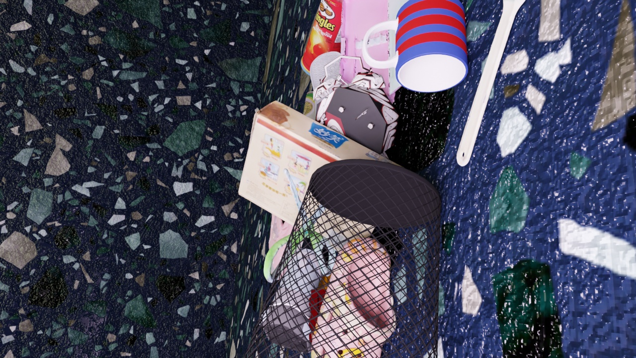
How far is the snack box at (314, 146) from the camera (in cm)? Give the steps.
Edge pixels: (273, 101), (394, 164)
Physical size across the view ≈ 19.3 cm
Size in pixels = √((394 - 273)² + (164 - 101)²) = 136 px
Focal length ≈ 460 px
Distance = focal length × physical size / size in pixels = 460 × 19.3 / 136 = 65.3 cm
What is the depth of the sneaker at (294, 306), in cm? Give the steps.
Edge pixels: (300, 249), (287, 348)
Physical size across the view ≈ 18.3 cm
Size in pixels = √((300 - 287)² + (348 - 249)²) = 100 px
Distance = focal length × physical size / size in pixels = 460 × 18.3 / 100 = 84.2 cm
